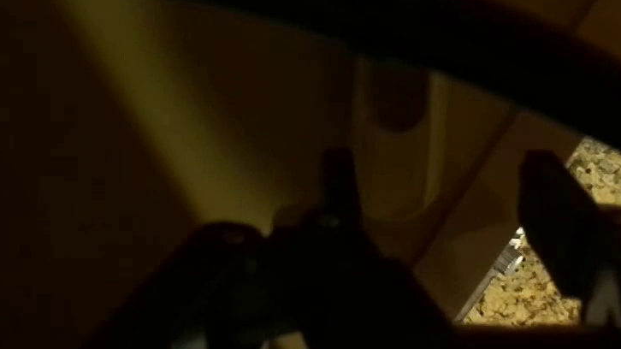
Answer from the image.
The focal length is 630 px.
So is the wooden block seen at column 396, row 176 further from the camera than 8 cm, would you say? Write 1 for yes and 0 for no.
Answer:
1
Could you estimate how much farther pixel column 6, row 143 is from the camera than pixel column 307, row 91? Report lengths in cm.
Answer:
The extra depth of pixel column 6, row 143 over pixel column 307, row 91 is 3.1 cm.
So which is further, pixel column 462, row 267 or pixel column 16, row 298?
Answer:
Of pixel column 462, row 267 and pixel column 16, row 298, the one with the larger depth is pixel column 16, row 298.
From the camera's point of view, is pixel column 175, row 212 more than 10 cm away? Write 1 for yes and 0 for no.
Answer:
1
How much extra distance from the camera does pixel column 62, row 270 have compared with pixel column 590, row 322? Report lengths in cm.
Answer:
The depth offset of pixel column 62, row 270 relative to pixel column 590, row 322 is 11.5 cm.
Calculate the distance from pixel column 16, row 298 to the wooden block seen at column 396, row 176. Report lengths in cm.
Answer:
Going straight from pixel column 16, row 298 to the wooden block seen at column 396, row 176 covers 15.4 cm.
